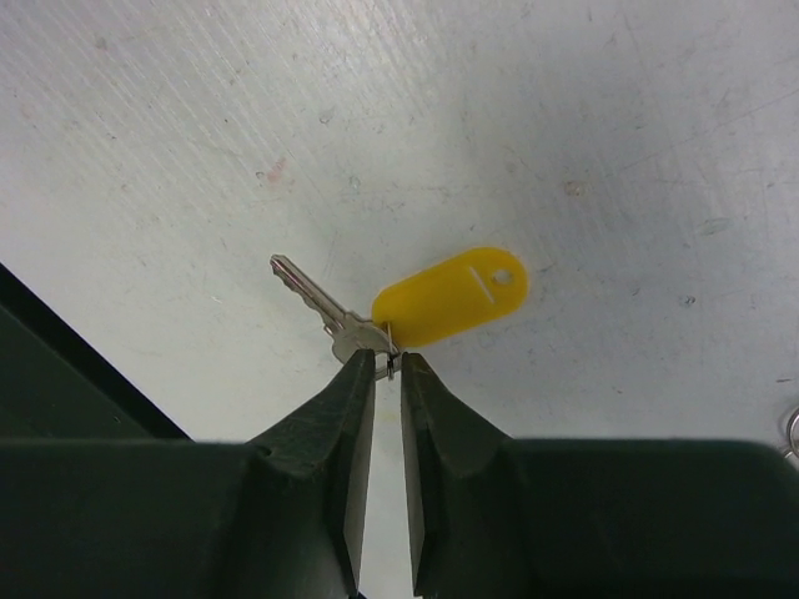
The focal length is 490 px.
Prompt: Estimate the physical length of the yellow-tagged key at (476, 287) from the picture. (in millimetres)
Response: ~47mm

